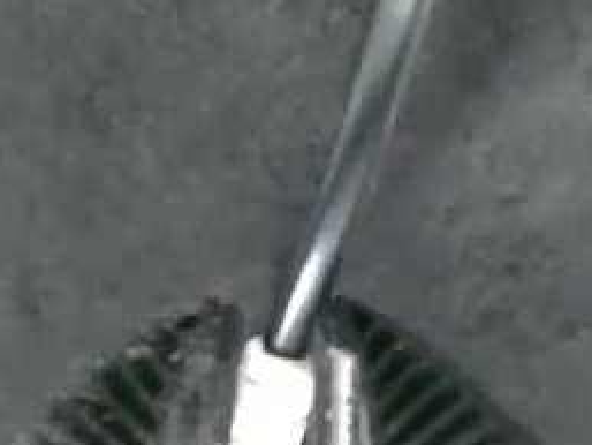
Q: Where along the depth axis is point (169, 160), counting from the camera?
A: About 14.4 cm
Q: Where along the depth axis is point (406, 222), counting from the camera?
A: About 15.4 cm
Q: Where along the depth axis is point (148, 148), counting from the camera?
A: About 14.3 cm
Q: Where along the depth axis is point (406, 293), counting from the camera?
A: About 16.2 cm
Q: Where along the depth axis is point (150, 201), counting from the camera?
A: About 14.8 cm
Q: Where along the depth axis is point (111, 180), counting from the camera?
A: About 14.5 cm
